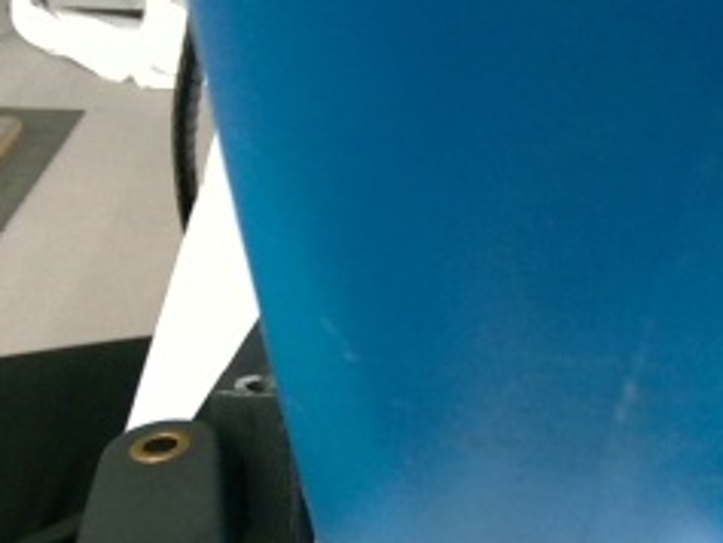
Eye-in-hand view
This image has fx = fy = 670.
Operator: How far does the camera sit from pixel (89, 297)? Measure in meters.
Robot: 1.25
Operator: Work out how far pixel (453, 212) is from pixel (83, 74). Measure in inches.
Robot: 80
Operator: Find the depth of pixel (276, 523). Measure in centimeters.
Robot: 8
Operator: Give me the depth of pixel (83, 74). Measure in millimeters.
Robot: 1866
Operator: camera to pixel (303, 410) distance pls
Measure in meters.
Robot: 0.06
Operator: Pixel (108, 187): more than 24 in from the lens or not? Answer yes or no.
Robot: Yes.
